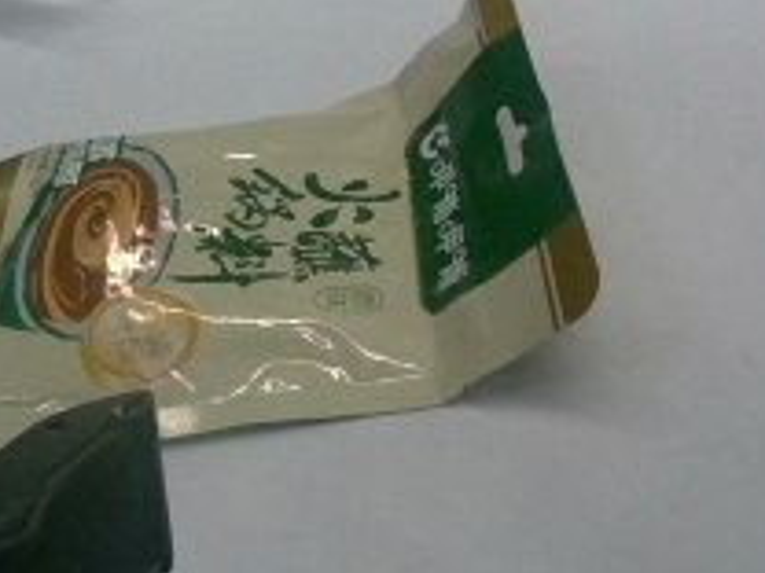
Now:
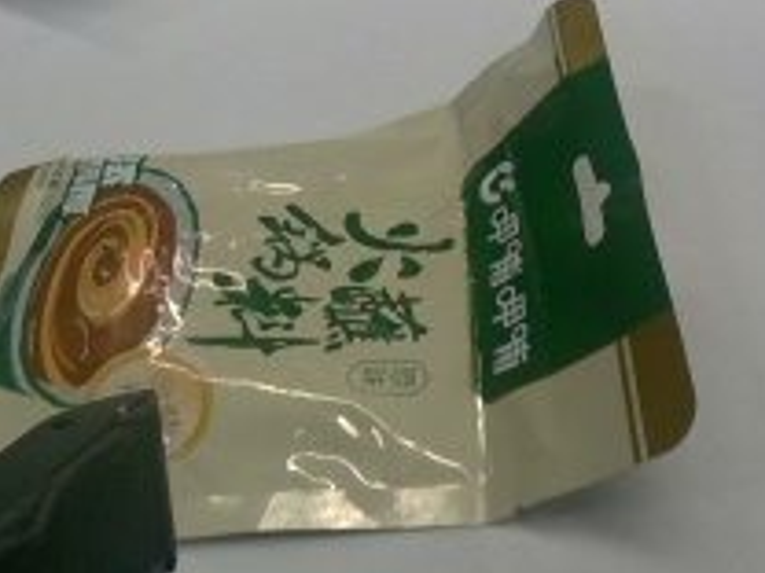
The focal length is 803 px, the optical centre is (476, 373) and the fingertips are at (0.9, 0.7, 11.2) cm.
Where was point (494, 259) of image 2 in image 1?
[435, 201]
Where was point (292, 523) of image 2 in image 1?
[270, 417]
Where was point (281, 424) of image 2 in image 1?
[258, 341]
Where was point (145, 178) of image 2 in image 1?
[126, 152]
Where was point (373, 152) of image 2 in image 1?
[326, 124]
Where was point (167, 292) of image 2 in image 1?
[153, 242]
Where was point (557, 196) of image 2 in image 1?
[483, 143]
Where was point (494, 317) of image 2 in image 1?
[437, 247]
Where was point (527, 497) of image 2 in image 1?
[470, 377]
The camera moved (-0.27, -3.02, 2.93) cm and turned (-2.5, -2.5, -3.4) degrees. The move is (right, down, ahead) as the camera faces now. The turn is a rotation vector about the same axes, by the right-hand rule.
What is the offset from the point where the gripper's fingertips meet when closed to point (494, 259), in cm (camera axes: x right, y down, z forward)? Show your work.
Match in image 1: (435, 201)
Lens distortion: small
Without the rotation = (435, 201) rotated by (2.5, 2.5, 3.4) degrees = (481, 163)
Shift in y = 163 − 259 = -96 px
Pixels from centre = 163 − 373 = -210 px
Depth = (focal length × move down − pixels from centre × move ahead) ÷ shift = (803 × (-3.02) − (-210) × 2.93) ÷ (-96) = (-2425.06 − (-615.3)) ÷ (-96) = -1809.76 ÷ (-96) = 18.9 cm
Right of the camera = (x − centre x) × depth ÷ focal length = (494 − 476) × 18.9 ÷ 803 = 0.4 cm
Down from the camera = (y − centre y) × depth ÷ focal length = (259 − 373) × 18.9 ÷ 803 = -2.7 cm
From the fingertips = (right, down, depth) − fingertips = (0.4, -2.7, 18.9) − (0.9, 0.7, 11.2) = (-0.5, -3.4, 7.7) cm
Would closing now pinch that exact spot? no
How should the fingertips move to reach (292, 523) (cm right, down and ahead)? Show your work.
Match in image 1: (270, 417)
Lens distortion: small
Without the rotation = (270, 417) rotated by (2.5, 2.5, 3.4) degrees = (306, 371)
Shift in y = 371 − 523 = -152 px
Pixels from centre = 371 − 373 = -2 px
Depth = (focal length × move down − pixels from centre × move ahead) ÷ shift = (803 × (-3.02) − (-2) × 2.93) ÷ (-152) = (-2425.06 − (-5.86)) ÷ (-152) = -2419.2 ÷ (-152) = 15.9 cm
Right of the camera = (x − centre x) × depth ÷ focal length = (292 − 476) × 15.9 ÷ 803 = -3.6 cm
Down from the camera = (y − centre y) × depth ÷ focal length = (523 − 373) × 15.9 ÷ 803 = 3.0 cm
From the fingertips = (right, down, depth) − fingertips = (-3.6, 3.0, 15.9) − (0.9, 0.7, 11.2) = (-4.5, 2.3, 4.7) cm
Would closing now pinch that exact spot? no
